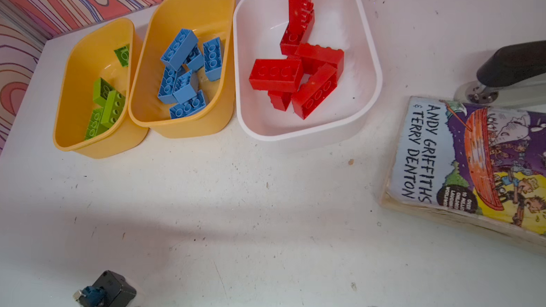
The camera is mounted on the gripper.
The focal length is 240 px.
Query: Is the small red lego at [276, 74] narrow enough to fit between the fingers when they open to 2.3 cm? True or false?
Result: false
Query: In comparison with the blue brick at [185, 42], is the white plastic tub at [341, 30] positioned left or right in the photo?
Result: right
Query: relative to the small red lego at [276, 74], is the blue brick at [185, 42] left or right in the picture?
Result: left
